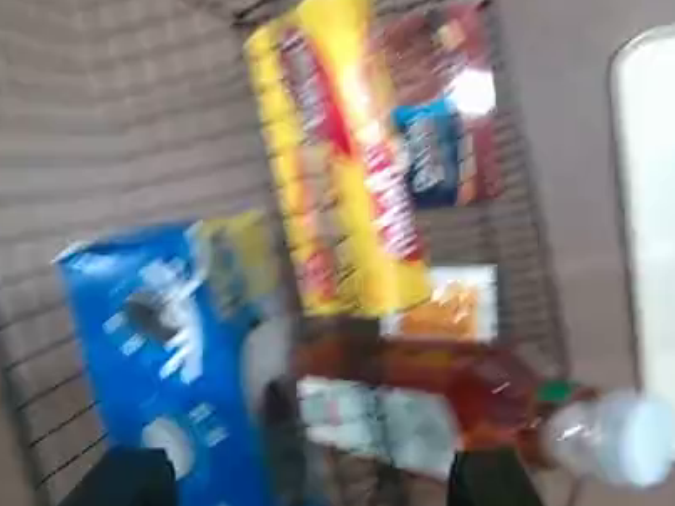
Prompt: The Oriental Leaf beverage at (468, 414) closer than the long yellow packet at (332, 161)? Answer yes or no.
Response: yes

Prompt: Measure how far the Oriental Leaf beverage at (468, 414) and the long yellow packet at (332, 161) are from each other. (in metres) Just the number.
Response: 0.179

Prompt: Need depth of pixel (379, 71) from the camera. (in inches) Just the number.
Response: 15.2

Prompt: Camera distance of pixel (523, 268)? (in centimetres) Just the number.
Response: 58.9

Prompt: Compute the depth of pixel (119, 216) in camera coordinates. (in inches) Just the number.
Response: 26.5

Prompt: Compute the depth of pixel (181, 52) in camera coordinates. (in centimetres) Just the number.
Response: 63.6

